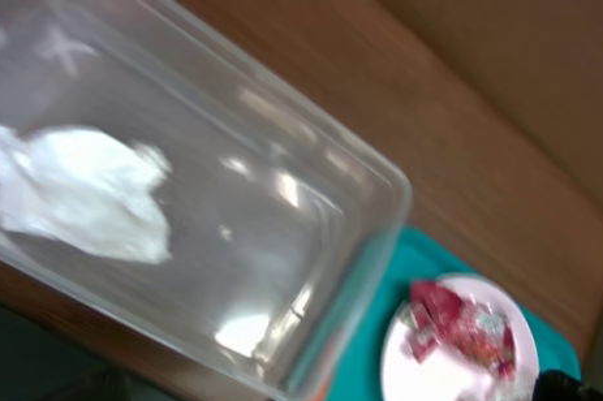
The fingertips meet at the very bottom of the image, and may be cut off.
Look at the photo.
left/right + up/down from the tool axis to the pale-pink plate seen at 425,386
Report lengths in millimetres.
Answer:
right: 90 mm, down: 237 mm
In a straight line, how far is the white tissue seen at 77,180 from the fingertips, in millimetres?
Answer:
297 mm
How far in the gripper's pointing direction does the pale-pink plate lie beyond the fingertips, in millimetres?
Answer:
231 mm
